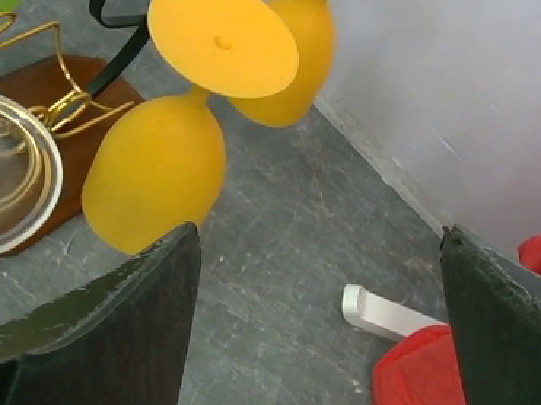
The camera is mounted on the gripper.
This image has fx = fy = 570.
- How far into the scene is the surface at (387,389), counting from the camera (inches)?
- 18.7 in
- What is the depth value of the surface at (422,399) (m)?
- 0.438 m
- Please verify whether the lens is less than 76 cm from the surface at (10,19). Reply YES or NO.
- YES
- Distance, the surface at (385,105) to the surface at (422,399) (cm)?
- 30.5 cm
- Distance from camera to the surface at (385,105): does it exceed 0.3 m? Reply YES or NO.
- YES
